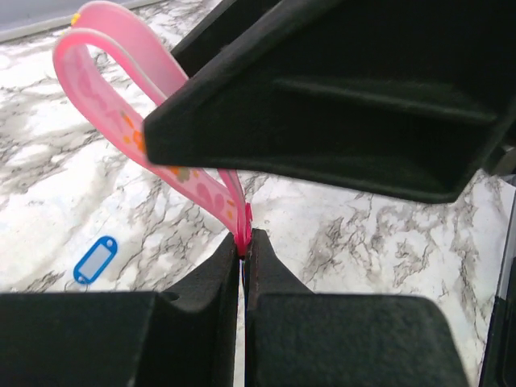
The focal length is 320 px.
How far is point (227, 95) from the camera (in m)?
0.069
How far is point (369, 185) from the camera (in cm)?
8.0
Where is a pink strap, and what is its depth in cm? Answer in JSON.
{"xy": [106, 26], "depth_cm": 7.4}
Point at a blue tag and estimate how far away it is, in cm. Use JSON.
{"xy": [99, 255], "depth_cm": 29.1}
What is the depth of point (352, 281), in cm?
35.0
